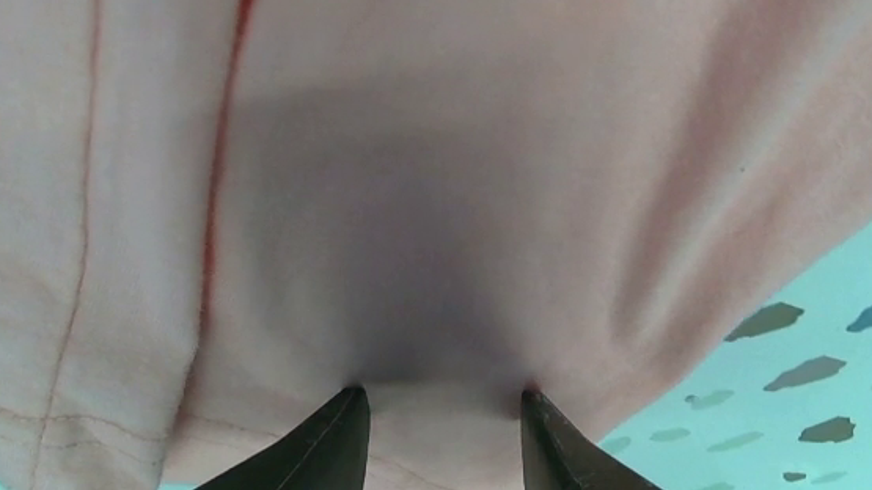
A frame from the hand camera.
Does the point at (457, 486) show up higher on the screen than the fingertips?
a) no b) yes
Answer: a
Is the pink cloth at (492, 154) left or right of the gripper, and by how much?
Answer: 0.4 in to the right.
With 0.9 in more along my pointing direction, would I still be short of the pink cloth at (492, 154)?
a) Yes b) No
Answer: b
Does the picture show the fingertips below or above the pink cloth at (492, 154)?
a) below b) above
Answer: a
